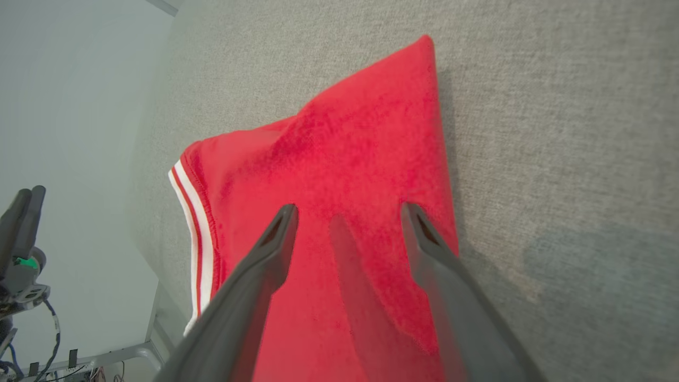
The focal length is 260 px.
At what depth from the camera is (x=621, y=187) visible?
0.077 metres

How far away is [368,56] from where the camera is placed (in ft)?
0.460

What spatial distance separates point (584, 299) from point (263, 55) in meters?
0.232

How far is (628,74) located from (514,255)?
0.224 feet

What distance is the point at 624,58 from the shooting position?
77 mm

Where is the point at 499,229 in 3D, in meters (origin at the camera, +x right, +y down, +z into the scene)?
(0.060, 0.015, 0.098)

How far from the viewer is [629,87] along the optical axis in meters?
0.076

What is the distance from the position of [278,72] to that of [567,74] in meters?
0.166

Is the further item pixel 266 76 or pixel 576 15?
pixel 266 76

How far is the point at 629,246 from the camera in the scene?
0.076m

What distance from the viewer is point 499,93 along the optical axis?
0.100 m

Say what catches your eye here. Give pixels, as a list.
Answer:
- garment (329,159)

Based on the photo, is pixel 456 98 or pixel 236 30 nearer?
pixel 456 98

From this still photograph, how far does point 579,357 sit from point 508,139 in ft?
0.250

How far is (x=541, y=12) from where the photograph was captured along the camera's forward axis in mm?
93

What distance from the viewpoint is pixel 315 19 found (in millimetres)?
169

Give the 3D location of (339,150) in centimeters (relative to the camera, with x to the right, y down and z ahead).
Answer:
(0.0, -2.0, 13.2)
